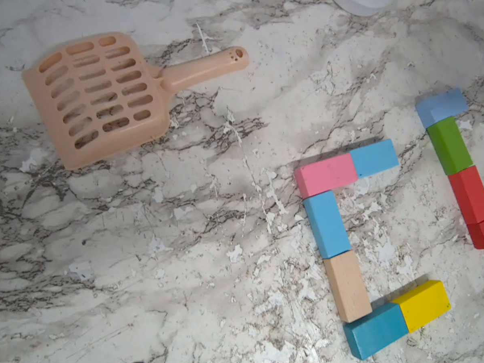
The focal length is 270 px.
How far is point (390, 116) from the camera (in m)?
0.324
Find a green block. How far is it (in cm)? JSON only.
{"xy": [449, 146], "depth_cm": 32.2}
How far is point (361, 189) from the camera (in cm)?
30.0
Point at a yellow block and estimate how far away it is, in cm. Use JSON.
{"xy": [425, 303], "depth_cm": 28.4}
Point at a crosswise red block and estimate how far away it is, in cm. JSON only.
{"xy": [465, 181], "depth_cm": 32.1}
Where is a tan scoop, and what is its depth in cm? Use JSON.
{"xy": [102, 97], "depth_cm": 22.0}
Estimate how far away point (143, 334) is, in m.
0.225
